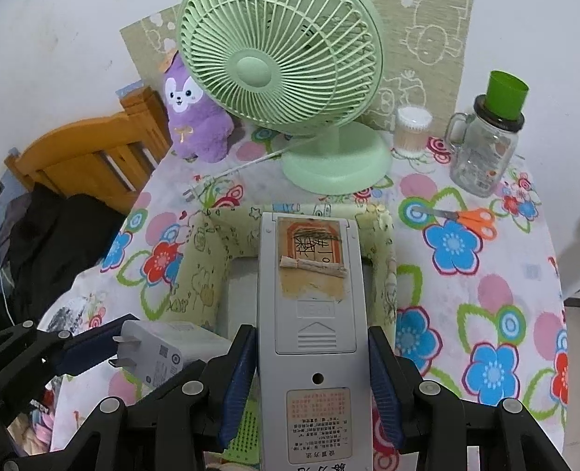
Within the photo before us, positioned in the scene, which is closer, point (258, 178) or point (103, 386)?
point (103, 386)

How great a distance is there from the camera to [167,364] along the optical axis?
0.380 ft

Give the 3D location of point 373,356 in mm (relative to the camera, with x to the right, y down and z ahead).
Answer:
(30, 44, 95)

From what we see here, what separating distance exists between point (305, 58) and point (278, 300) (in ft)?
0.647

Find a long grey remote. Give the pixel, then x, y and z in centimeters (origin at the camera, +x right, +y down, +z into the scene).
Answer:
[313, 315], at (0.9, 3.0, 10.6)

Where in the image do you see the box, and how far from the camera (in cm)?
(202, 263), 28.5 cm

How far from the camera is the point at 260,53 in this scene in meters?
0.208

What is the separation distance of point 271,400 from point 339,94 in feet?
0.804

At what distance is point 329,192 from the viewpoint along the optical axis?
0.405 metres

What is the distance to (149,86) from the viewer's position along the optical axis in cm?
47.2

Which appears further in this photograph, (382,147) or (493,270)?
(382,147)

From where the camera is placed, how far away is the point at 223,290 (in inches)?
12.20

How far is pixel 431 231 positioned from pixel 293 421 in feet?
1.062

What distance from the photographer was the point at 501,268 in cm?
29.3

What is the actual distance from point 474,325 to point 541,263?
0.508 feet

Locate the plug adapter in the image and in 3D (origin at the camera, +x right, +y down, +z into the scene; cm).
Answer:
(160,354), at (-6.3, 5.5, 11.8)

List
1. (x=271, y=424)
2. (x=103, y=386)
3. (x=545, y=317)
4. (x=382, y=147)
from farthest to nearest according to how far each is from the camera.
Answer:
(x=382, y=147) → (x=103, y=386) → (x=545, y=317) → (x=271, y=424)

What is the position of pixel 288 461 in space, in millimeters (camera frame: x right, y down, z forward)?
(-2, 82, 81)

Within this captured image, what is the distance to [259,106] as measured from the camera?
0.888 ft

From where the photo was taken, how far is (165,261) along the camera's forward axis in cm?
39.4
